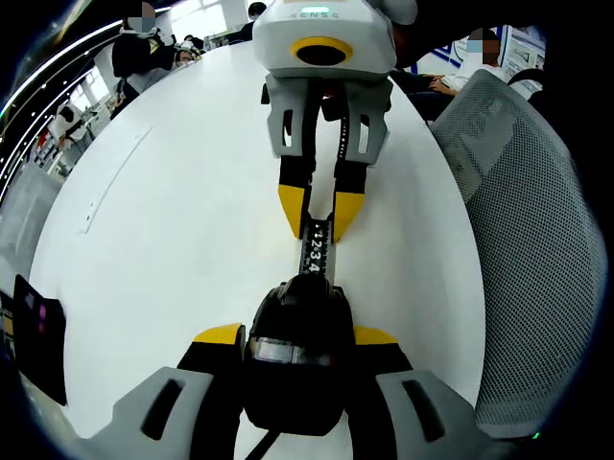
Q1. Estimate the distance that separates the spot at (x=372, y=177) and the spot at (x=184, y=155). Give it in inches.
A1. Roughly 10.8 in in a straight line.

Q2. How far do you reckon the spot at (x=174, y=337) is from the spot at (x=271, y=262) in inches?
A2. I get 4.8 in.

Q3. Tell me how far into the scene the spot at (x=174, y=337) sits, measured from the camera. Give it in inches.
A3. Roughly 5.6 in from the viewpoint.

